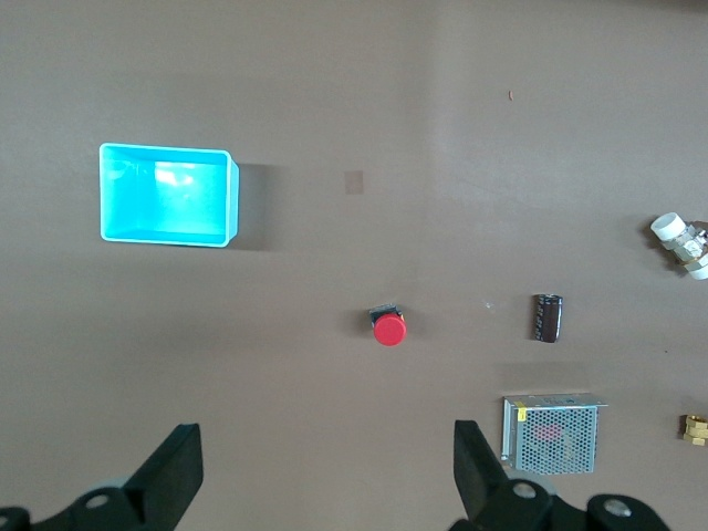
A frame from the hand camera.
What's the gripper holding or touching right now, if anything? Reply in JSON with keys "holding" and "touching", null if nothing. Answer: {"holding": null, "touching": null}
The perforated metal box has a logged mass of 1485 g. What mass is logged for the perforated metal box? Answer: The logged mass of the perforated metal box is 1485 g.
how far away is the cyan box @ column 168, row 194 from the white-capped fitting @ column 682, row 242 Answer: It's about 0.667 metres.
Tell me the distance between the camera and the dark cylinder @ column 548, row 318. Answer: 0.571 metres.
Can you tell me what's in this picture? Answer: A top-down view of a blue bin, a red push-button, a dark cylinder, a perforated metal box, a white-capped fitting and a brass-coloured part spread out on a plain surface, with two black gripper fingers at the bottom edge.
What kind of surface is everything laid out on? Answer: A plain grey-beige surface
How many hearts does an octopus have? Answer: An octopus has three hearts.
